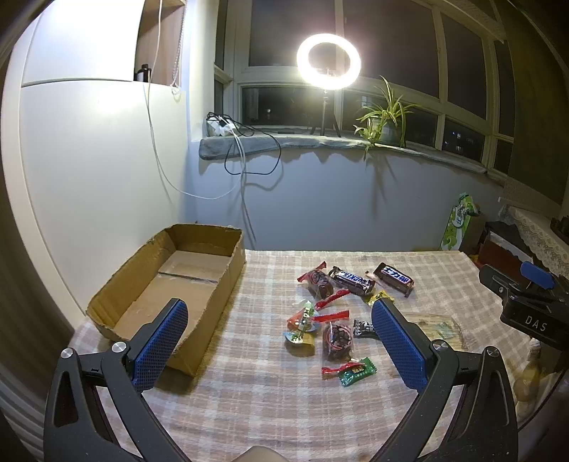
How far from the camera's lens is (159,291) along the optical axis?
32.3 centimetres

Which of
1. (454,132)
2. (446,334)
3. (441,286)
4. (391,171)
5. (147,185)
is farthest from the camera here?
(454,132)

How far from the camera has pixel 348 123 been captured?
130.1 centimetres

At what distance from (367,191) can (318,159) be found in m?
0.23

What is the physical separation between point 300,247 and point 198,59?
88.4cm

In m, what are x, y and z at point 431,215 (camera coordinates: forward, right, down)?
(0.808, 0.673, -0.094)

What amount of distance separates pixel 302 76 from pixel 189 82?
88.7 cm

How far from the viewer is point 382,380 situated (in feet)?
0.66

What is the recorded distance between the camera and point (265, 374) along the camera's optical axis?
217 millimetres

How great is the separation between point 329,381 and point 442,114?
1.93 metres

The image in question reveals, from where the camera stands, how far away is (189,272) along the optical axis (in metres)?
0.37

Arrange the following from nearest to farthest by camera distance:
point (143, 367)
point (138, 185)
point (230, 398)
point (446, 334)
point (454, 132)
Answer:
point (143, 367) < point (230, 398) < point (446, 334) < point (138, 185) < point (454, 132)

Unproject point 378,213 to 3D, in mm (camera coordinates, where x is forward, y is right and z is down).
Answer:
(818, 393, -92)

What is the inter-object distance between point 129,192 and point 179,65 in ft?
1.69

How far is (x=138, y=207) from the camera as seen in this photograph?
0.45 metres

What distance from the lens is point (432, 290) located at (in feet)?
1.08

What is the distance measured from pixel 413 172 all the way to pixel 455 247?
15.97 inches

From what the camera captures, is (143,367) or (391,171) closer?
(143,367)

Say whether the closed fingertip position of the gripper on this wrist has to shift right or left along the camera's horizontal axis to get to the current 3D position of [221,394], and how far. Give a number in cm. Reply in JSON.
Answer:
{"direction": "left", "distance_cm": 6.4}

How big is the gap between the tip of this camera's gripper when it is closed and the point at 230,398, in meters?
0.16

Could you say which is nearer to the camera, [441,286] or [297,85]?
[441,286]

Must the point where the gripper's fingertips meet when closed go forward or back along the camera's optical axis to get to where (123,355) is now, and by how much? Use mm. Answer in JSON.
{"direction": "back", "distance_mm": 74}

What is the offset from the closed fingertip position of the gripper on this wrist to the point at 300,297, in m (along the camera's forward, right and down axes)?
(0.203, 0.031, 0.061)

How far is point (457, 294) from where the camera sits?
30.8 cm

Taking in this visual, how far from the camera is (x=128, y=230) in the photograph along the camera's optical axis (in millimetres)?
414

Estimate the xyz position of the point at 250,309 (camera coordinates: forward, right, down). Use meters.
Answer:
(0.309, -0.044, 0.108)

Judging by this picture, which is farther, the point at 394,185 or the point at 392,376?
the point at 394,185
